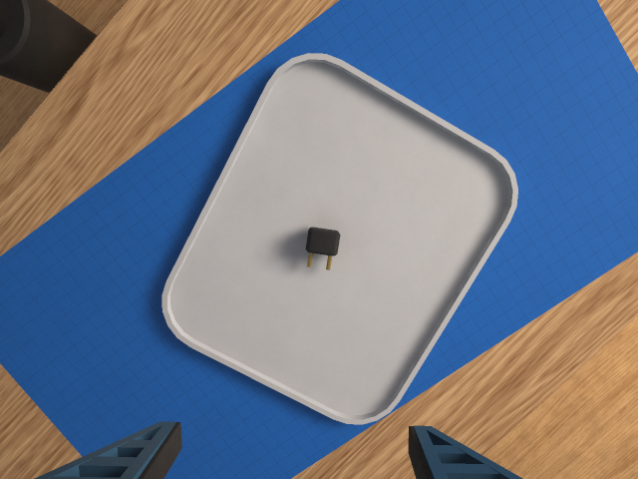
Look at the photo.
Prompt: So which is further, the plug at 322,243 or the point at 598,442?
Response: the point at 598,442

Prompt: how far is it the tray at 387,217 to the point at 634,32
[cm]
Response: 29.4 centimeters

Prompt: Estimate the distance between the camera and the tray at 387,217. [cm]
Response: 37.6 centimeters

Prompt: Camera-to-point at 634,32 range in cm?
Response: 35.8 centimeters

